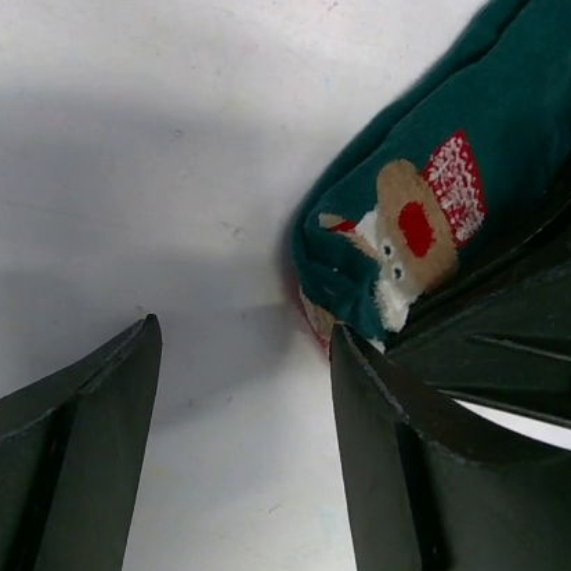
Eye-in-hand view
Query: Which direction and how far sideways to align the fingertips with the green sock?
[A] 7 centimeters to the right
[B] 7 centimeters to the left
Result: A
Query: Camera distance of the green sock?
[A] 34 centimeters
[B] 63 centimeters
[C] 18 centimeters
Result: C
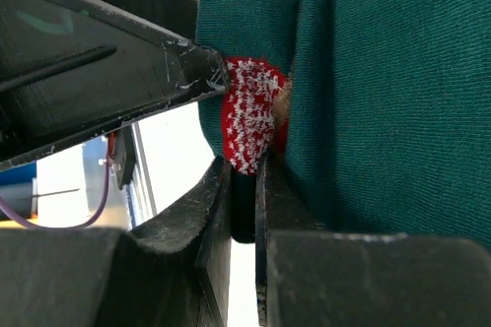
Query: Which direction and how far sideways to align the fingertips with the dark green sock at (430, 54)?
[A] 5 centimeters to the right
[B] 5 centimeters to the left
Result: A
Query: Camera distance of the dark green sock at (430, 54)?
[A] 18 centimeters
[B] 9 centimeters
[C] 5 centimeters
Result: B
